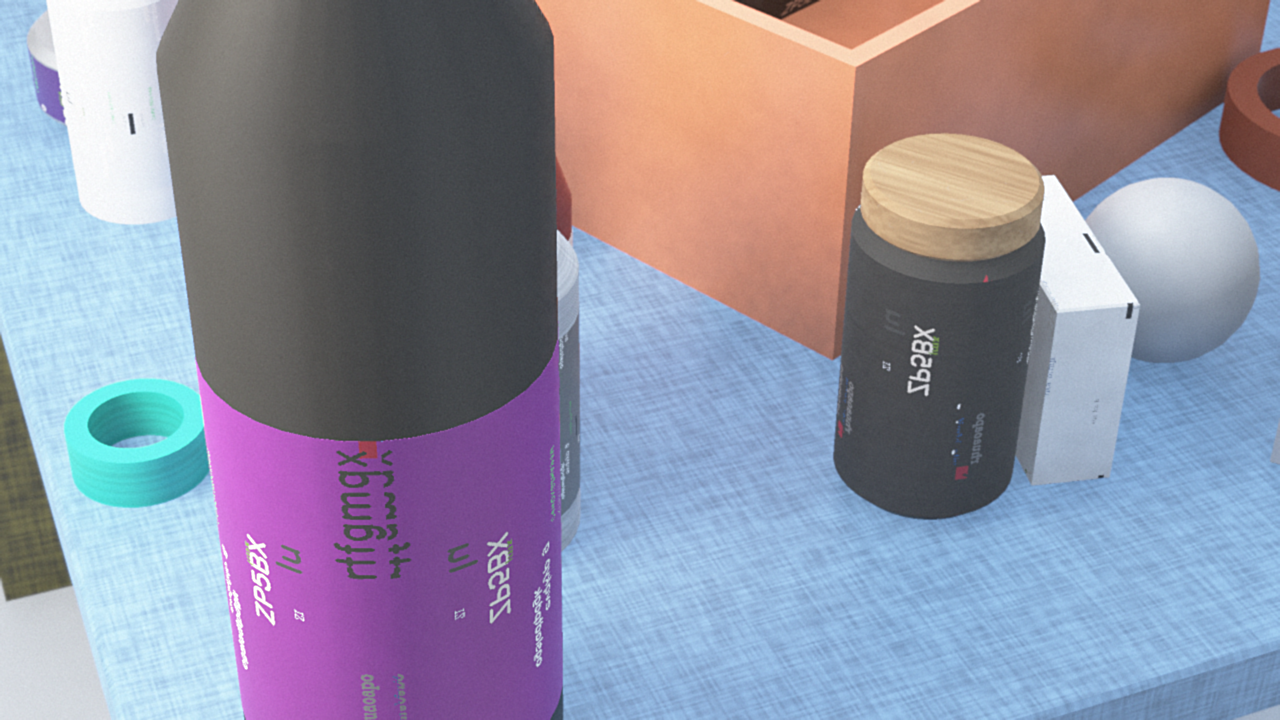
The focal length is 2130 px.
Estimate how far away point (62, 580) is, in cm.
158.6
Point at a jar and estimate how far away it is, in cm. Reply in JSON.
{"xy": [938, 324], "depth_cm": 65.4}
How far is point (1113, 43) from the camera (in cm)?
84.2
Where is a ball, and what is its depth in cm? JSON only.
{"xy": [1179, 265], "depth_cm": 73.7}
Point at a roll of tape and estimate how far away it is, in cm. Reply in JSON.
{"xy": [137, 466], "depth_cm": 69.7}
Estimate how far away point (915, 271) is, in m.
0.65
